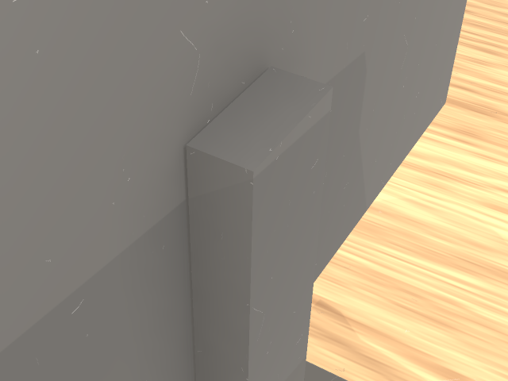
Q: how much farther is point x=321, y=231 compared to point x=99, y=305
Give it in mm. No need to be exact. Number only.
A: 178
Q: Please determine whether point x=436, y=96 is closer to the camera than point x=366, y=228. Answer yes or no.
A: Yes.
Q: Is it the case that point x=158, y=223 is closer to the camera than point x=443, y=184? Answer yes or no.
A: Yes.
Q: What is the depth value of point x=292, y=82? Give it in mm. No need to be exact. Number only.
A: 293
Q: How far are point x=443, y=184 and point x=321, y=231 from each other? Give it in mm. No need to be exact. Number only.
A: 281
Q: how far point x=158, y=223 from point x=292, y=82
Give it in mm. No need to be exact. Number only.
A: 70
